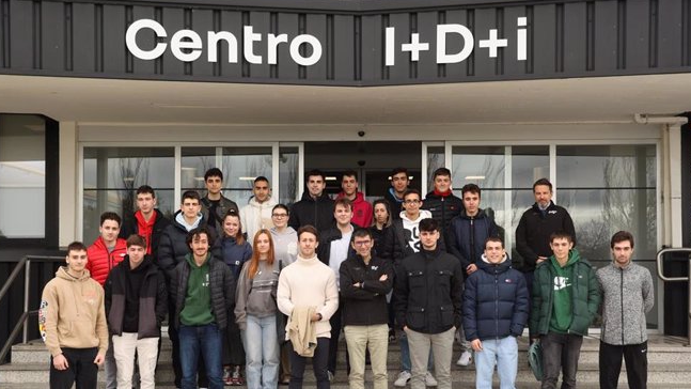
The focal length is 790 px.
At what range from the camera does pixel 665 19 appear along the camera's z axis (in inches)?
279

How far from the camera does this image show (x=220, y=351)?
23.8ft

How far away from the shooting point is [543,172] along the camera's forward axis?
9918mm

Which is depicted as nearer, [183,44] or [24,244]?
[183,44]

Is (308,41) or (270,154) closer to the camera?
(308,41)

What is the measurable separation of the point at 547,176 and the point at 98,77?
5.59 m

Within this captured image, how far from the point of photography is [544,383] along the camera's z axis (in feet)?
23.4

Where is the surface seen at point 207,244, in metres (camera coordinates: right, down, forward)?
(-1.26, 0.46, 7.22)

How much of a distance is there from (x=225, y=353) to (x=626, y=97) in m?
4.87

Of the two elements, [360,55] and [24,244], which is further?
[24,244]

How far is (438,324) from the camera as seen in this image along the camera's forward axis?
700 cm

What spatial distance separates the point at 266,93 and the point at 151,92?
1151mm

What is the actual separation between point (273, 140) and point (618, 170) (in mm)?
4330

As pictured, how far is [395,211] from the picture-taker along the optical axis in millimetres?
8996

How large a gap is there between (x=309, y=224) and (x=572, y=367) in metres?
2.85

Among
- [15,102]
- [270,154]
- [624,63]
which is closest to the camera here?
[624,63]

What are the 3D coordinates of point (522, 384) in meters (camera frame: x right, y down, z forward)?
(1.77, 1.89, 7.88)

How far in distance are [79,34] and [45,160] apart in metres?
2.98

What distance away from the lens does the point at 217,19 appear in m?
7.30

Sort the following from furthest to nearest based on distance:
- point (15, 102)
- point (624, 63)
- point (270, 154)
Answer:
1. point (270, 154)
2. point (15, 102)
3. point (624, 63)

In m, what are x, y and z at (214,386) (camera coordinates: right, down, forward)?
(-1.20, 1.75, 7.17)

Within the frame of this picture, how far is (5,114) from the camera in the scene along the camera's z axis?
946cm

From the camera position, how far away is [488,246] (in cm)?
701
